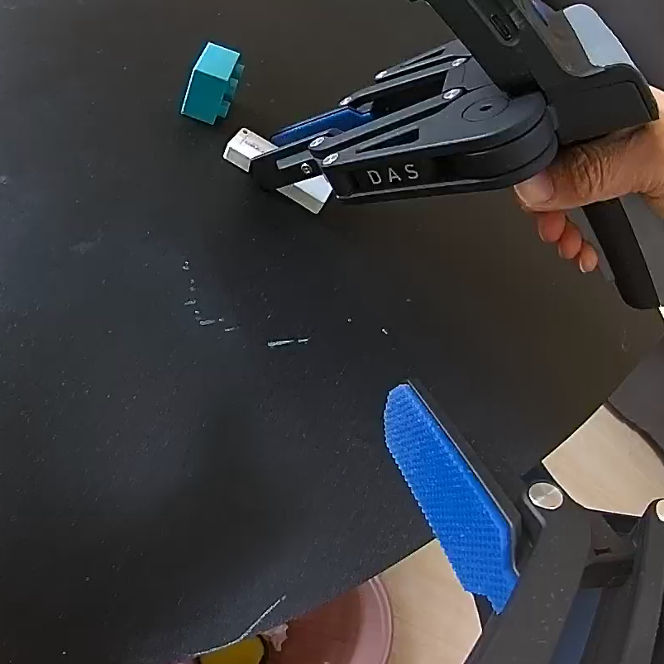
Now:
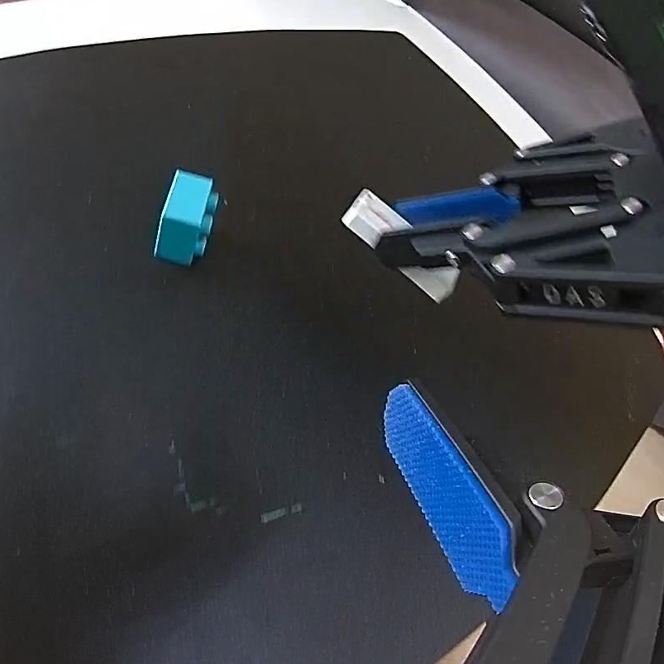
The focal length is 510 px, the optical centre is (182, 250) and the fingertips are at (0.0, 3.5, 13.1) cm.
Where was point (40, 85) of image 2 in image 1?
out of view
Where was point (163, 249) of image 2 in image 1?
[190, 106]
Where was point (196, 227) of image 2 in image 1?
[223, 85]
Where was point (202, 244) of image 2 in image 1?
[226, 107]
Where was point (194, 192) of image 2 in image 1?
[223, 58]
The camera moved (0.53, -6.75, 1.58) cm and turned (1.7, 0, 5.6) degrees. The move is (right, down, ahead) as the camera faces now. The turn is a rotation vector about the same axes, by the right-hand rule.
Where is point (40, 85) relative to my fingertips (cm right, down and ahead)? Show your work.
Match in image 1: out of view, so can't triangulate
Estimated depth ≈ 33.0 cm
Right of the camera ≈ -9.8 cm
Down from the camera ≈ -11.4 cm
Offset = (right, down, depth) − fingertips = (-9.8, -11.4, 33.0) − (0.0, 3.5, 13.1) = (-9.8, -14.9, 19.9) cm
If I closed now, would that point be between the fingertips? no
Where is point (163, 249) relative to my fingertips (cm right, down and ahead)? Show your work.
Match in image 1: (190, 106)
Lens distortion: small
Without the rotation = (190, 106) rotated by (-1.7, 0, -5.6) degrees = (177, 122)
Parallax in y = 122 − 249 = -127 px
Pixels from centre = 122 − 250 = -128 px
Depth = (focal length × move down − pixels from centre × move ahead) / parallax = (510 × (-6.75) − (-128) × 1.58) / (-127) = (-3442.5 − (-202.24)) / (-127) = -3240.26 / (-127) = 25.5 cm
Right of the camera = (x − centre x) × depth / focal length = (163 − 182) × 25.5 / 510 = -0.9 cm
Down from the camera = (y − centre y) × depth / focal length = (249 − 250) × 25.5 / 510 = -0.1 cm
Offset = (right, down, depth) − fingertips = (-0.9, -0.1, 25.5) − (0.0, 3.5, 13.1) = (-0.9, -3.6, 12.4) cm
If I closed now, would that point be between the fingertips? no
